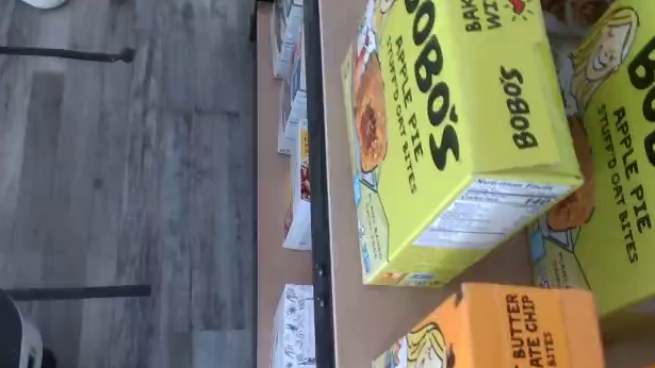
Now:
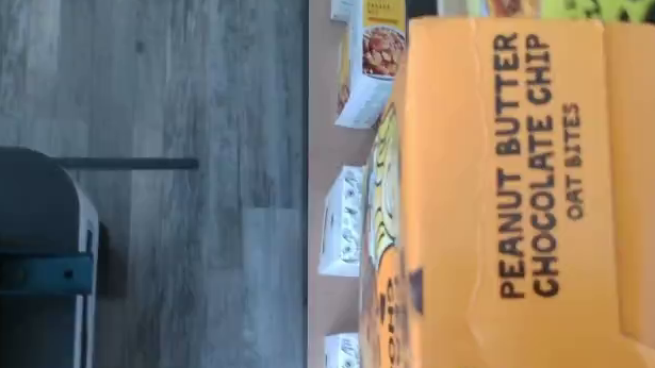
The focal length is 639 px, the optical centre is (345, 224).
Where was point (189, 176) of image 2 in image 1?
[140, 302]
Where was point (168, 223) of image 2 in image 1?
[118, 350]
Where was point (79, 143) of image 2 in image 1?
[33, 274]
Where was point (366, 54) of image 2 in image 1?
[305, 182]
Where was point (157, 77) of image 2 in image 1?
[113, 209]
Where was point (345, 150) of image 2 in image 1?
[292, 270]
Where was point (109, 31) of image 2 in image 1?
[69, 169]
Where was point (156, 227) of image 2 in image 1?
[105, 354]
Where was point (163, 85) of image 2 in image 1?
[119, 217]
